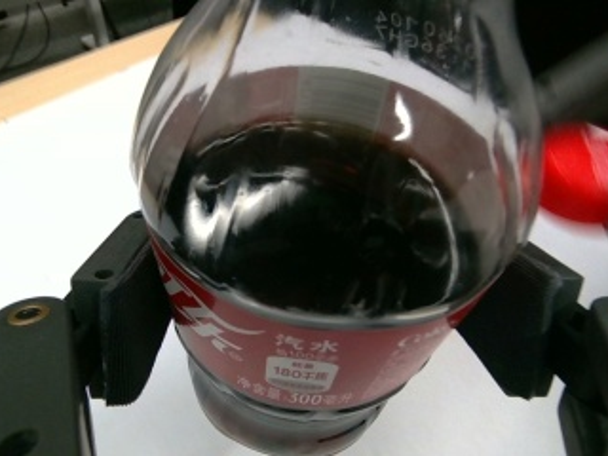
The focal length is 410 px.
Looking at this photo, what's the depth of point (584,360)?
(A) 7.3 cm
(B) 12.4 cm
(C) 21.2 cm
A
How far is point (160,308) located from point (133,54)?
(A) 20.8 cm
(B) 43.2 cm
B
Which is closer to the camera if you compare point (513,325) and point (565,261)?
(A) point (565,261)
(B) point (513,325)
B
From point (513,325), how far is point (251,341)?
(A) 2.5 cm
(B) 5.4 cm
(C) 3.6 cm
B
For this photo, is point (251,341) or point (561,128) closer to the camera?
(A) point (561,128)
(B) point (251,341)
B
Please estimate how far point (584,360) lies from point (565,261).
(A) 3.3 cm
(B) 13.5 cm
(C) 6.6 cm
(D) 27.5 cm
D
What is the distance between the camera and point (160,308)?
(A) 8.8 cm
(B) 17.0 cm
A
